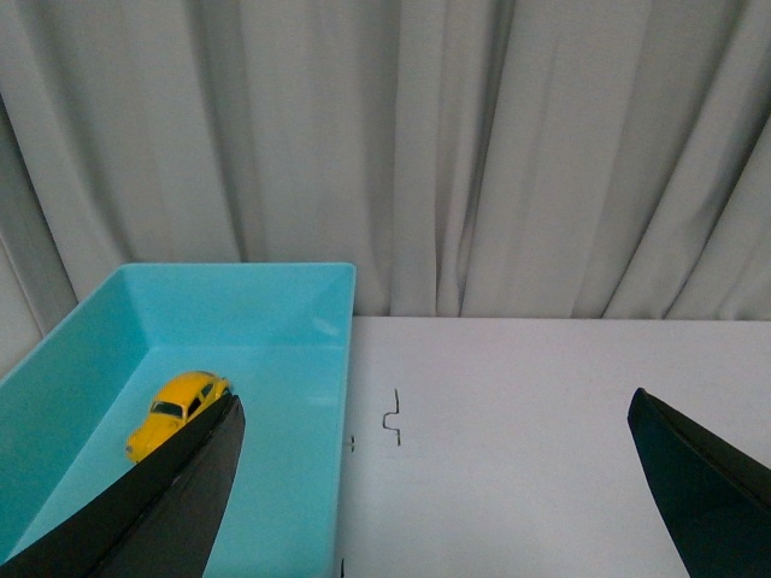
Getting the TCP in line with the turquoise storage bin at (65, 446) takes 268 millimetres to the left and 230 millimetres down.
The fingertips would draw level with the turquoise storage bin after a forward move of 197 millimetres.
Taken left-right from the claw, the toy at (190, 391) is located 174 millimetres to the left.
